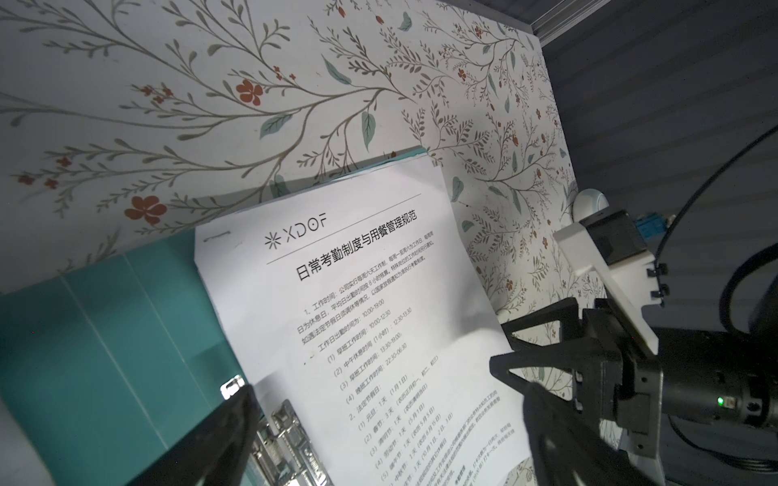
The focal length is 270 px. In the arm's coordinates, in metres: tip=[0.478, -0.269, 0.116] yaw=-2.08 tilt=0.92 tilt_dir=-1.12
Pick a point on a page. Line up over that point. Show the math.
Page: at (355, 312)
Spot straight below the gripper: (295, 364)
Error right in the picture: about 0.042 m
Error up in the picture: about 0.028 m
Picture right, in the arm's axes = (cos(yaw), sin(yaw)) = (cos(-2.08), sin(-2.08)) = (-0.487, -0.873)
Picture up, in the arm's axes = (-sin(yaw), cos(yaw)) = (0.873, -0.487)
Move = error right * picture right + error up * picture up = 0.042 * (-0.487, -0.873) + 0.028 * (0.873, -0.487) = (0.004, -0.050) m
Goal = tip + move = (0.478, -0.269) + (0.004, -0.050) = (0.482, -0.319) m
Length of the move = sqrt(0.004^2 + (-0.050)^2) = 0.050 m
Lined up before moving (within 0.02 m)? 0.050 >= 0.02, so no
